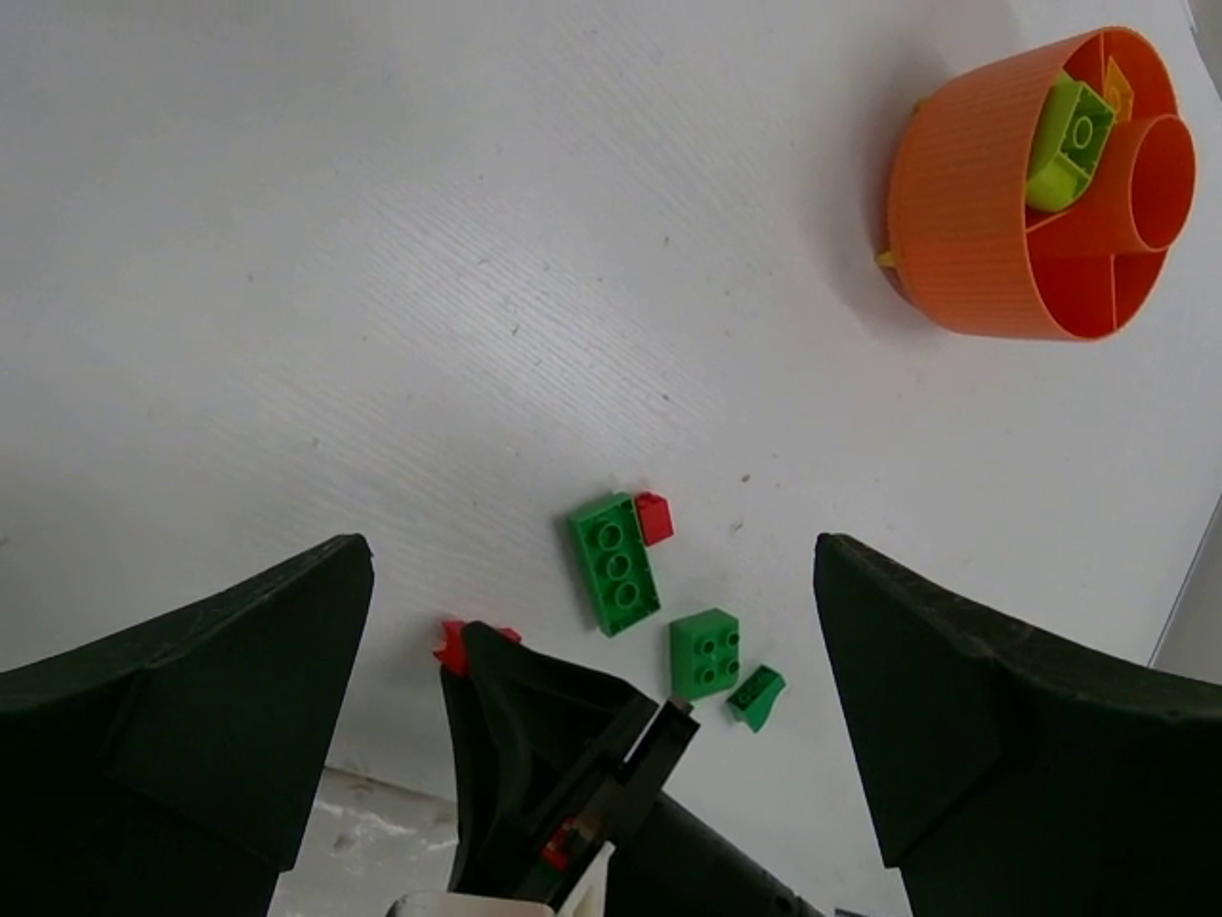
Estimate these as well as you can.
The estimated width of the square green brick near (705,652) is 37 millimetres.
The small red brick near (653,518) lies at roughly 358 millimetres from the camera.
The long green brick near (611,562) appears at a camera distance of 361 millimetres.
